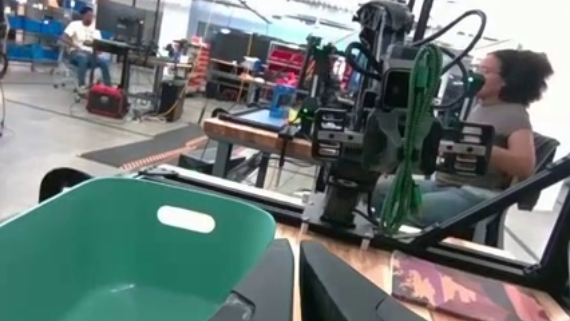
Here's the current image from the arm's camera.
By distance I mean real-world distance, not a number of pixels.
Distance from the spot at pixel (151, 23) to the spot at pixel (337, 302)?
5785 mm.
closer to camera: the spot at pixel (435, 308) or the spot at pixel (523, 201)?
The spot at pixel (435, 308).
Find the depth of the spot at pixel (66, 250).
372 mm.
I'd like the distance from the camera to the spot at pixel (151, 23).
5348 mm.
